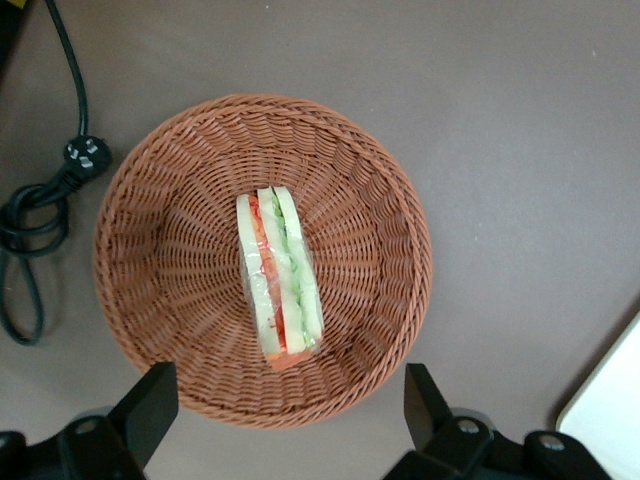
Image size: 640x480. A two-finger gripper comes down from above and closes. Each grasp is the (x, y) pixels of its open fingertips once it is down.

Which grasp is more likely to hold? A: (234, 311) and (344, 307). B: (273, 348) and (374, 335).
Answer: A

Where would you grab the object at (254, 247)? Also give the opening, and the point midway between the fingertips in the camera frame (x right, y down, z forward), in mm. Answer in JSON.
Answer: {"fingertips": [[226, 299], [343, 293]], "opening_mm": 88, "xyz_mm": [-28, 38, 292]}

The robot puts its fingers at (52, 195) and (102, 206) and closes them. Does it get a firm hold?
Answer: No

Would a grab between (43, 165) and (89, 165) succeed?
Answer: No

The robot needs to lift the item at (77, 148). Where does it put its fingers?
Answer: [[56, 151], [107, 162]]

